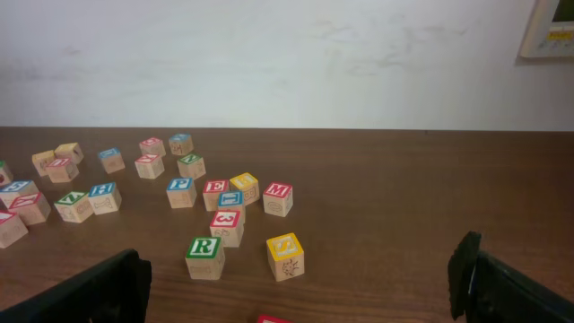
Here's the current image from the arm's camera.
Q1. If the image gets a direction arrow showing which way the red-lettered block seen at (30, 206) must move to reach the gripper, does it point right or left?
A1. Right

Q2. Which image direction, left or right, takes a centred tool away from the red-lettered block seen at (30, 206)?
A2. Right

